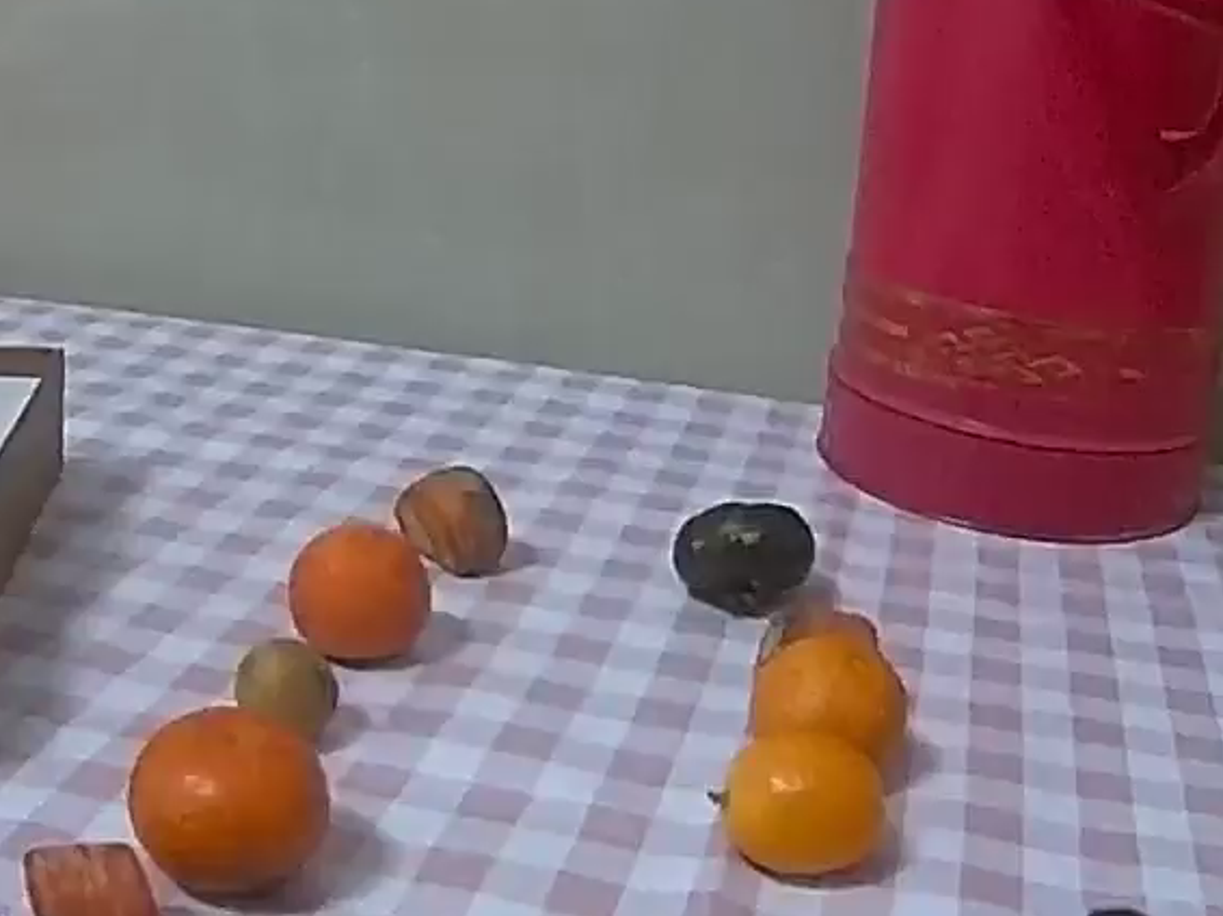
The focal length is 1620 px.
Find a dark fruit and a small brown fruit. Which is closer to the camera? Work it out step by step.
Dark fruit: at (746, 549), depth ≈ 47.1 cm
Small brown fruit: at (98, 910), depth ≈ 29.0 cm
Comparison: 29.0 < 47.1
Closer: small brown fruit
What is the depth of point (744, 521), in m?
0.474
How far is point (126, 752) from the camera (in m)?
0.382
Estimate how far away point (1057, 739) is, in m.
0.417
